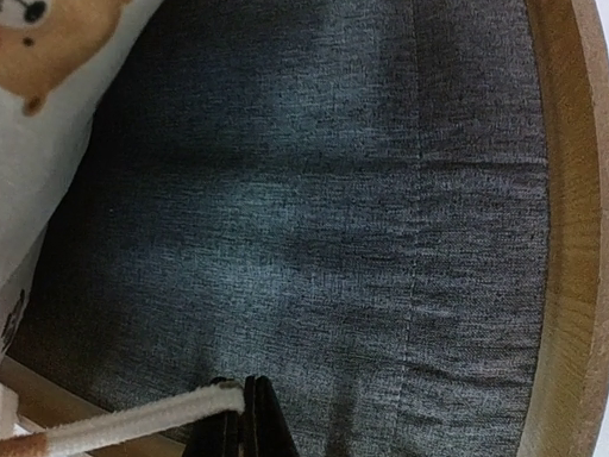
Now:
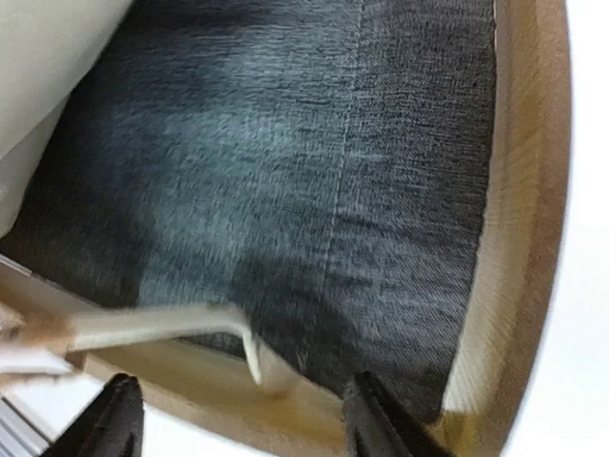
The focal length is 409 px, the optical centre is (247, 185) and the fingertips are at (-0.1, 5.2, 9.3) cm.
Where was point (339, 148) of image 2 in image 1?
[406, 302]
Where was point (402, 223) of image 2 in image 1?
[468, 371]
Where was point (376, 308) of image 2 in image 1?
[446, 442]
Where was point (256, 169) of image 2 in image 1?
[325, 321]
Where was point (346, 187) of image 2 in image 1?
[415, 339]
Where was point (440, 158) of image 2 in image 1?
[501, 312]
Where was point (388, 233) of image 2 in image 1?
[455, 381]
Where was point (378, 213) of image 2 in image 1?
[446, 364]
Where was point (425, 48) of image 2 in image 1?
[486, 204]
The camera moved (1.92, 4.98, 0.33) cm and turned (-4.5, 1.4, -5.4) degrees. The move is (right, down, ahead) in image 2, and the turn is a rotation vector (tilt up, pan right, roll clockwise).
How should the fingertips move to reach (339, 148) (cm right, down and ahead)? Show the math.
Match in image 1: (406, 302)
Lens distortion: too large to triangulate
Depth by eye ≈ 13.8 cm
Right of the camera = (x - centre x) · depth / focal length = (339 - 247) · 13.8 / 409 = 3.1 cm
Down from the camera = (y - centre y) · depth / focal length = (148 - 185) · 13.8 / 409 = -1.2 cm
Offset = (right, down, depth) - fingertips = (3.1, -1.2, 13.8) - (-0.1, 5.2, 9.3) = (3.2, -6.4, 4.5) cm
Between the fingers? no
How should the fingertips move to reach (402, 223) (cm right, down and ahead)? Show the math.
Match in image 1: (468, 371)
Lens distortion: too large to triangulate
Depth by eye ≈ 12.2 cm
Right of the camera ≈ 4.9 cm
Down from the camera ≈ 1.2 cm
Offset = (right, down, depth) - fingertips = (4.9, 1.2, 12.2) - (-0.1, 5.2, 9.3) = (5.0, -4.0, 2.9) cm
Between the fingers? no
